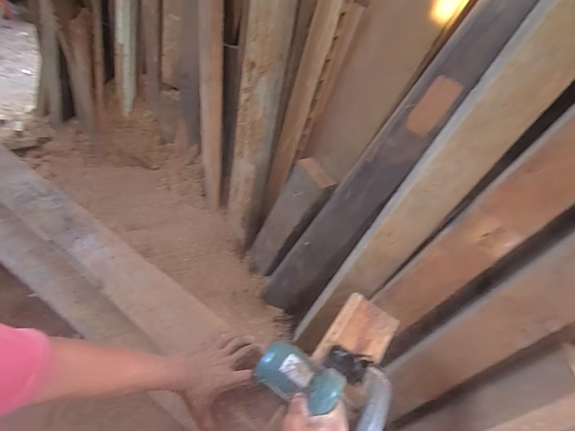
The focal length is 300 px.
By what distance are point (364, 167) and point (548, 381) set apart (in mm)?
608

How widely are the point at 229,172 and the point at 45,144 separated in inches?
50.66

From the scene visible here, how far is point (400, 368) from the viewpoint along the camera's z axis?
2.801 ft

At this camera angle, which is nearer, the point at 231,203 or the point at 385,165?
the point at 385,165

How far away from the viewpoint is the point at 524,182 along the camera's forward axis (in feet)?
1.93

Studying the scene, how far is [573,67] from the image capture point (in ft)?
1.81

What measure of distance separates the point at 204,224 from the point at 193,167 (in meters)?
0.24

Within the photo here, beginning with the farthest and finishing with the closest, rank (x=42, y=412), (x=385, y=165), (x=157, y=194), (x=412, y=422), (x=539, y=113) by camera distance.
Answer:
1. (x=157, y=194)
2. (x=42, y=412)
3. (x=412, y=422)
4. (x=385, y=165)
5. (x=539, y=113)

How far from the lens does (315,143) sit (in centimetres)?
101.7

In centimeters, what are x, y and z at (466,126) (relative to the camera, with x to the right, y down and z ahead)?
(37.7, -18.7, 64.1)

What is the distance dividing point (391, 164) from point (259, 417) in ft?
2.06

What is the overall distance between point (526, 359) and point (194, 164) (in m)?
1.23

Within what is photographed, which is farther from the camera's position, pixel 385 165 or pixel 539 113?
pixel 385 165

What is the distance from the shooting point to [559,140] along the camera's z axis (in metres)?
0.53

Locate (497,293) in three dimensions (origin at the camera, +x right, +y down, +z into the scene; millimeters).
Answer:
(457, 168, 662)

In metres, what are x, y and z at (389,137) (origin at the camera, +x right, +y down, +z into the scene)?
(0.253, -0.193, 0.759)

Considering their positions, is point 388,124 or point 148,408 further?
point 148,408

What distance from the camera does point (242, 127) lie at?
1.05 m

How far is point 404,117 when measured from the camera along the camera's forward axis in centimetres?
74.4

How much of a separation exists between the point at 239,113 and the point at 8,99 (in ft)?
6.40

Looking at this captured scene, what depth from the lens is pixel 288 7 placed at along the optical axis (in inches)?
33.83

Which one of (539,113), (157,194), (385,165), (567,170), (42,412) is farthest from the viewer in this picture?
(157,194)

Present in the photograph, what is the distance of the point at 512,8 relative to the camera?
1.928ft
